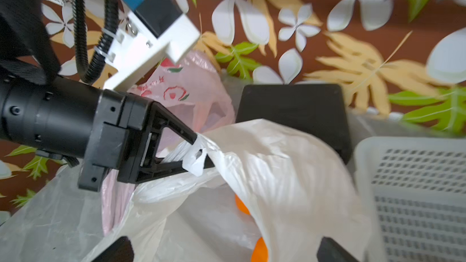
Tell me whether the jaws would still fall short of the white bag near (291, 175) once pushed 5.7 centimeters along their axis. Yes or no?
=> yes
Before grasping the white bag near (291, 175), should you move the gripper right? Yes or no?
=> yes
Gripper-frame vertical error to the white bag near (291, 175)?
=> down by 2.9 centimeters
